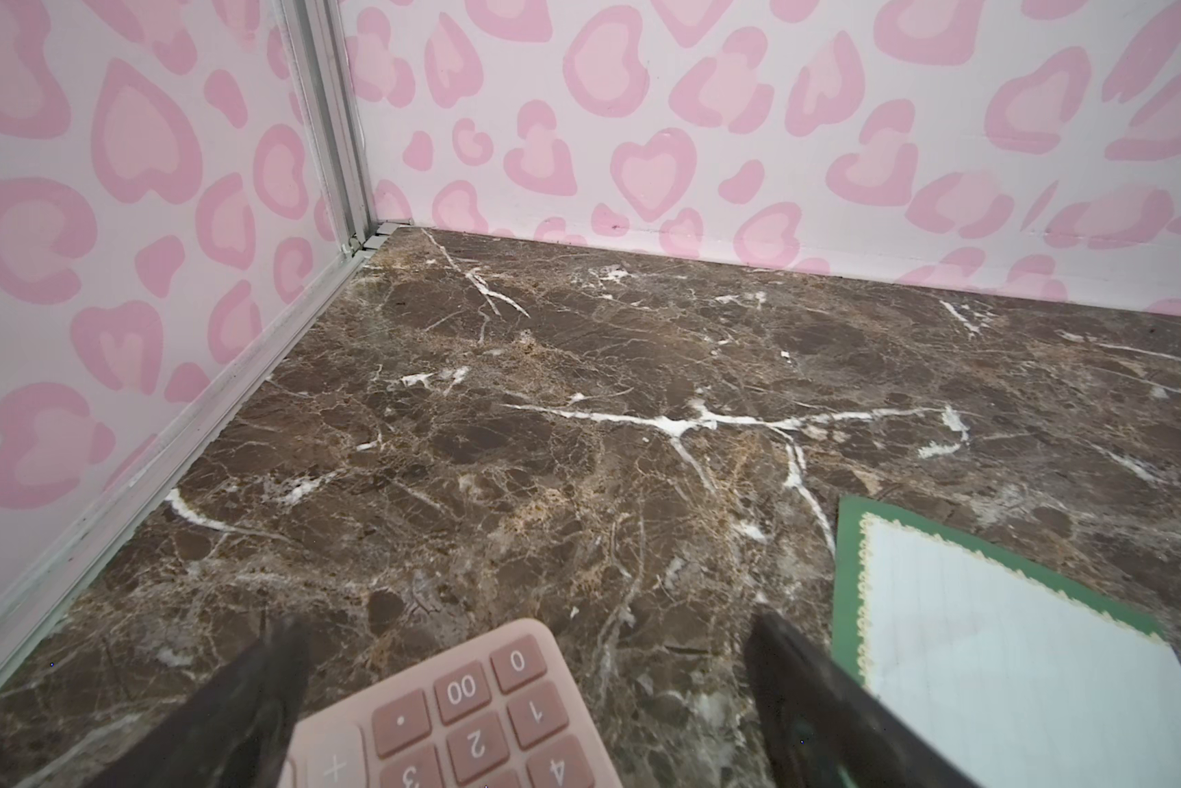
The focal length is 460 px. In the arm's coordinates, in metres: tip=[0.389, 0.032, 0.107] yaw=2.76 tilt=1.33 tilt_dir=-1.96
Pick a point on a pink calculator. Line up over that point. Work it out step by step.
Pink calculator: at (477, 706)
Where the gripper would land: (516, 754)
Offset right in the image ≈ -0.014 m
Offset up in the image ≈ 0.013 m
Image right, in the arm's axes = (cos(yaw), sin(yaw)) = (cos(2.76), sin(2.76)) = (-0.928, 0.372)
Image up, in the arm's axes = (-sin(yaw), cos(yaw)) = (-0.372, -0.928)
Move = offset right × image right + offset up × image up = -0.014 × (-0.928, 0.372) + 0.013 × (-0.372, -0.928) = (0.008, -0.017) m
Goal = tip + move = (0.389, 0.032) + (0.008, -0.017) = (0.397, 0.015) m
Length of the move = √(0.008² + (-0.017)²) = 0.019 m
Lined up to begin with (within 0.02 m)? 0.019 < 0.02, so yes
